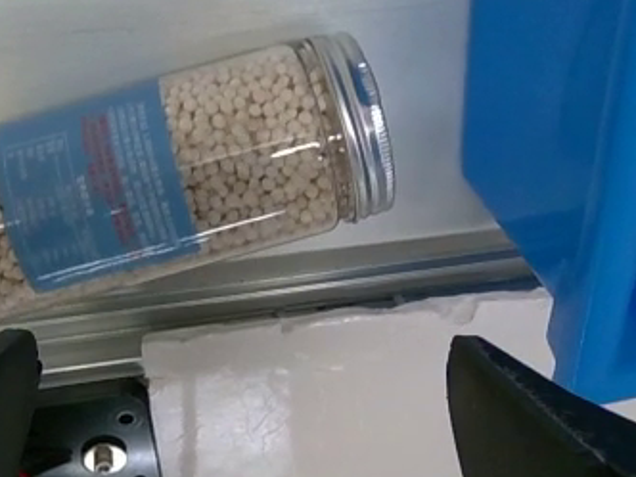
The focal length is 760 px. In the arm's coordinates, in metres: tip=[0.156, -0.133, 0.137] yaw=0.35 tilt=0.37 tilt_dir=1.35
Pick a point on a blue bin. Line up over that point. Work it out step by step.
Blue bin: pixel (606, 171)
Where the gripper would land: (194, 181)
Offset right in the image ≈ 0.087 m
Offset up in the image ≈ 0.022 m
Image right, in the arm's axes = (cos(yaw), sin(yaw)) = (cos(0.35), sin(0.35)) = (0.939, 0.343)
Image up, in the arm's axes = (-sin(yaw), cos(yaw)) = (-0.343, 0.939)
Move = offset right · image right + offset up · image up = 0.087 · (0.939, 0.343) + 0.022 · (-0.343, 0.939) = (0.074, 0.050) m
Goal = tip + move = (0.156, -0.133) + (0.074, 0.050) = (0.230, -0.083) m
Distance to move = √(0.074² + 0.050²) = 0.089 m
Lined up before moving (within 0.02 m)? 0.089 ≥ 0.02, so no
